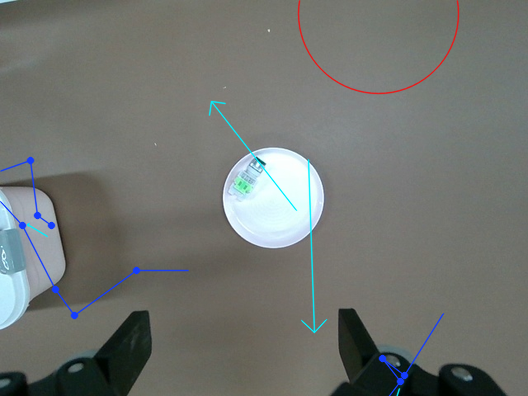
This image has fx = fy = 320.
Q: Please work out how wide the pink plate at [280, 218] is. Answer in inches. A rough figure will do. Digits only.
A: 7
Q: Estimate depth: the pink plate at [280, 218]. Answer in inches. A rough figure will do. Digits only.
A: 24
